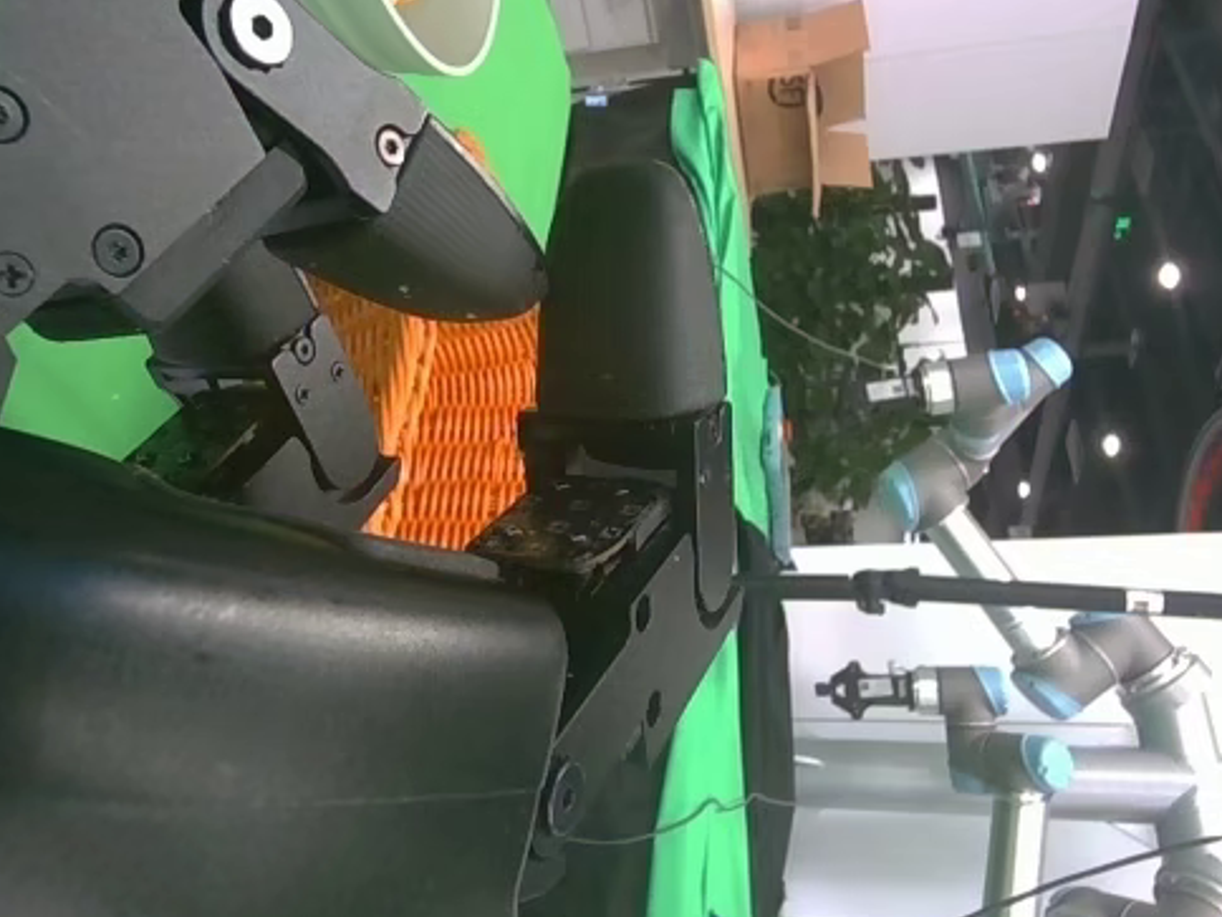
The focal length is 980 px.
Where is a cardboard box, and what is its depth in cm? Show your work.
Location: (799, 66)
Endpoints: (800, 17), (804, 189)
Apparent size = √((804 - 800)² + (189 - 17)²) = 172 px
True size ≈ 44.6 cm
Distance = focal length × true size / apparent size = 980 × 44.6 / 172 = 254.1 cm
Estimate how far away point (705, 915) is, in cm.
89.1
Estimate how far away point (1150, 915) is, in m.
1.46
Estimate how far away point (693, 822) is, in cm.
88.5
